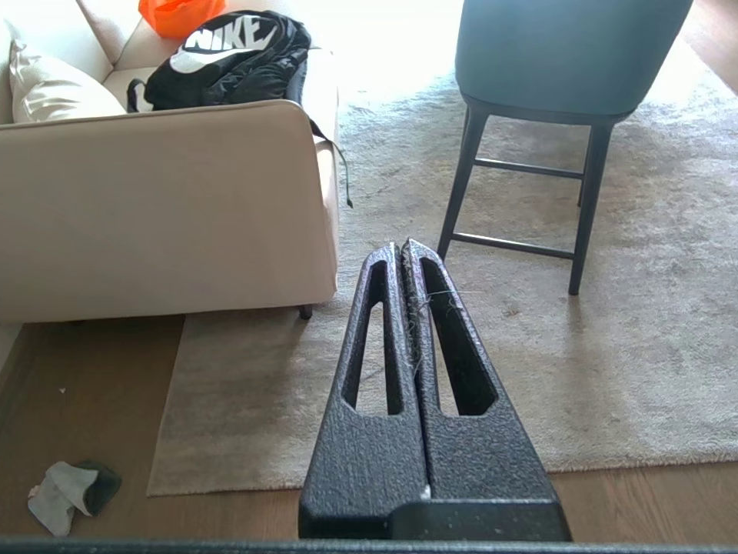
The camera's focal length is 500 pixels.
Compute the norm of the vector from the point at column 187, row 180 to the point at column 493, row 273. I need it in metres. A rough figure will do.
0.9m
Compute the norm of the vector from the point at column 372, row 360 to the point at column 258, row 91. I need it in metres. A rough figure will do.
0.7m
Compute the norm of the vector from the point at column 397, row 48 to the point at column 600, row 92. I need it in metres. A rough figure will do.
1.5m
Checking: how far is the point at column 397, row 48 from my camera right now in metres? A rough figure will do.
2.3m
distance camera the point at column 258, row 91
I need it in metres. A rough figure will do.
1.2m
